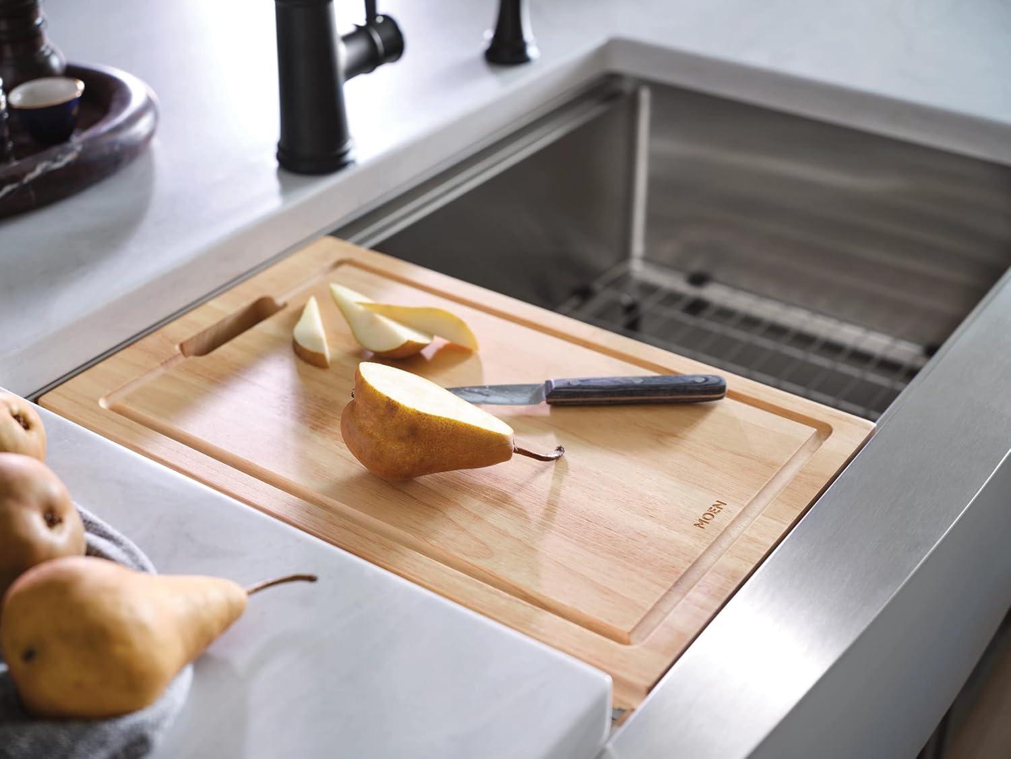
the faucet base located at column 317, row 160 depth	4.4 feet.
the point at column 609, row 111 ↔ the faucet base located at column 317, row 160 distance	1.2 feet.
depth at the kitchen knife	3.7 feet.
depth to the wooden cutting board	3.4 feet.
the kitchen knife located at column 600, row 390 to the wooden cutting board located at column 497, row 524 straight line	0.4 feet.
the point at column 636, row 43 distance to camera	5.2 feet.
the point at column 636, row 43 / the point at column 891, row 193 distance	0.9 feet.
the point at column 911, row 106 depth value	4.8 feet.
